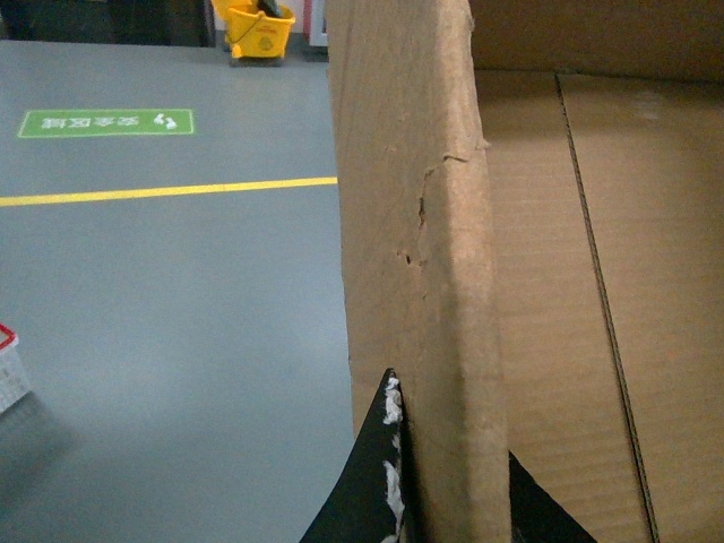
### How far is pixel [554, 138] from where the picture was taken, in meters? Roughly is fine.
0.29 m.

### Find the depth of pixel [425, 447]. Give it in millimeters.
75 mm.

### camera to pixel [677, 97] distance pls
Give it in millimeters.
322 mm.

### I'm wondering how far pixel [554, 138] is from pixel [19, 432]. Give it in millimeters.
1380 mm.

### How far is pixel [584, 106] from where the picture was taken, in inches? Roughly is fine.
12 in.

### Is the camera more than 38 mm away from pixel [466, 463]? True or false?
True.

